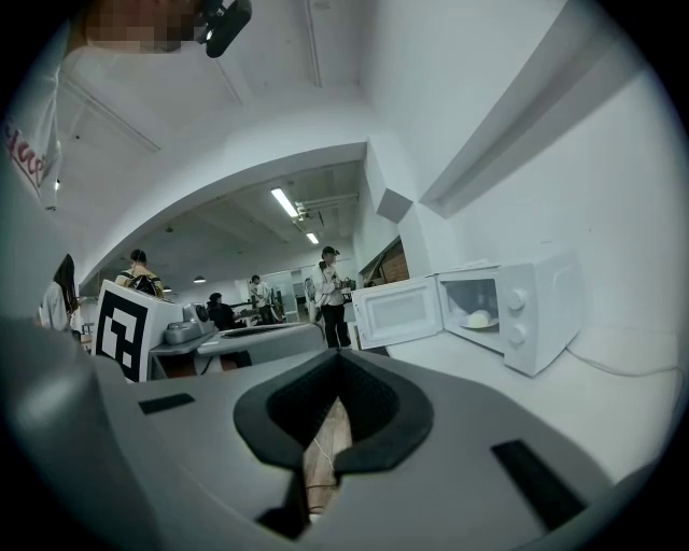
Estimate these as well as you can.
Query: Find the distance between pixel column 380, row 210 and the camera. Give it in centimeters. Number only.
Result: 130.3
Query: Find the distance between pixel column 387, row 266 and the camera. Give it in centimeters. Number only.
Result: 268.0
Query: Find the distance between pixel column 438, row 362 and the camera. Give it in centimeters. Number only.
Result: 41.8
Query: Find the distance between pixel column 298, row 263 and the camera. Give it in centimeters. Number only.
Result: 455.6
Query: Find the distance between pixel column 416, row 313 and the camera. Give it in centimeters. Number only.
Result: 62.8
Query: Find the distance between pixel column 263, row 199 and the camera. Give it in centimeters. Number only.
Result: 319.5
